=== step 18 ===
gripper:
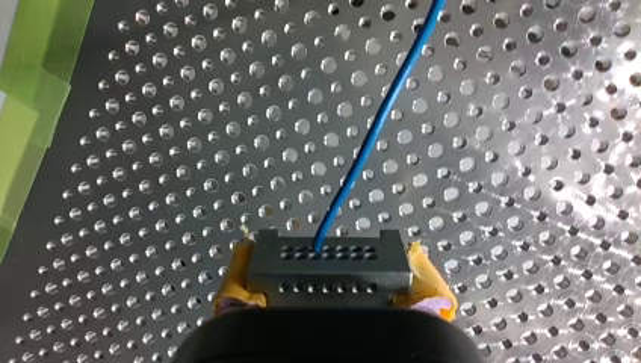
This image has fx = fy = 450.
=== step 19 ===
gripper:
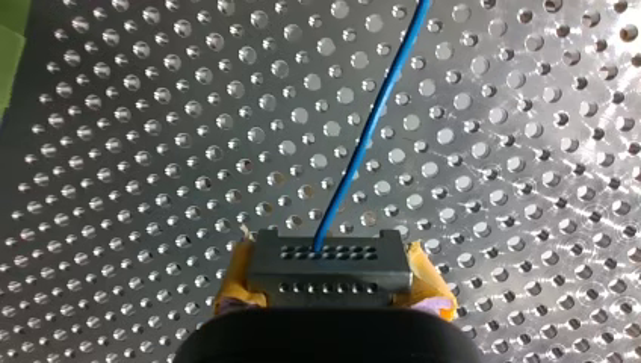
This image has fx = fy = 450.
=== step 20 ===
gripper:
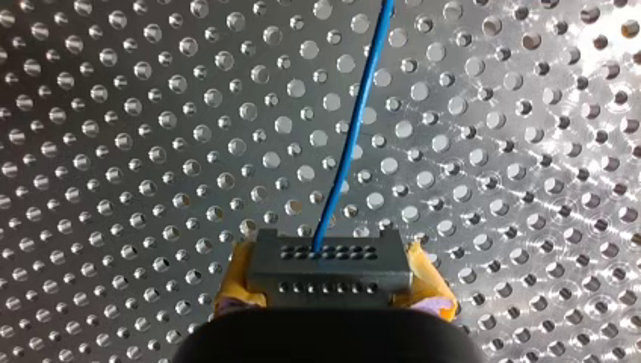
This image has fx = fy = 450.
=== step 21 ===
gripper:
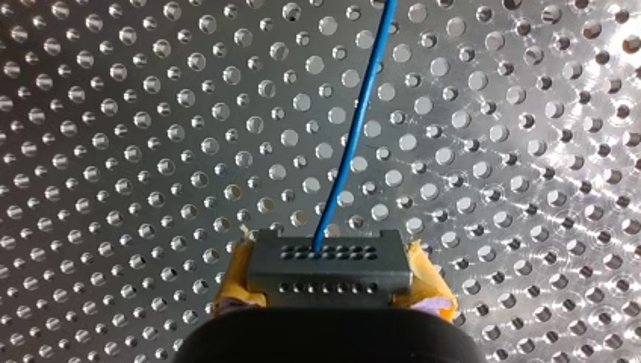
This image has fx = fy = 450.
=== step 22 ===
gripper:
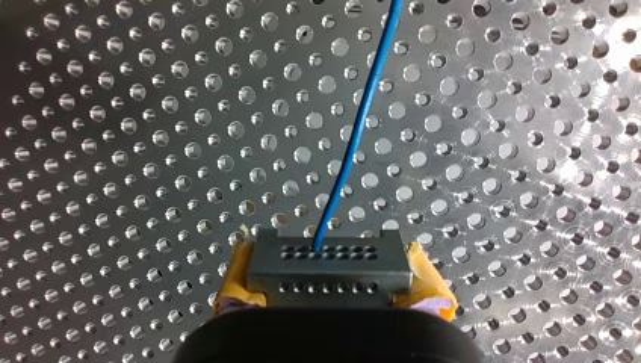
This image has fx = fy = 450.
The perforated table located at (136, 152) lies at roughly 0.264 meters from the camera.
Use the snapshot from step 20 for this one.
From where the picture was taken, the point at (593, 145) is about 0.227 meters away.
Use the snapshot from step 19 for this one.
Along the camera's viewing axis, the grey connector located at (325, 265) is 0.121 meters out.
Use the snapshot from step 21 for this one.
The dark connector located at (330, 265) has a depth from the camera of 0.122 meters.
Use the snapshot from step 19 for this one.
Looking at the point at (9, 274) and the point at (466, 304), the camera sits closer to the point at (466, 304).
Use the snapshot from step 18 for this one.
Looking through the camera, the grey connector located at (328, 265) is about 0.121 meters away.
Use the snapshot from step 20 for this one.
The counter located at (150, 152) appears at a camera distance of 0.250 meters.
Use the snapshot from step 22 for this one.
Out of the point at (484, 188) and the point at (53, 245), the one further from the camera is the point at (53, 245).
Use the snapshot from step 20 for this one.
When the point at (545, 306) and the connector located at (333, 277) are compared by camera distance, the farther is the point at (545, 306).
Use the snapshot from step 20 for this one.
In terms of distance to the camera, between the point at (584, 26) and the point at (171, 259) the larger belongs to the point at (171, 259).
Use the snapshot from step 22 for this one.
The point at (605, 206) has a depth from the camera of 0.235 meters.
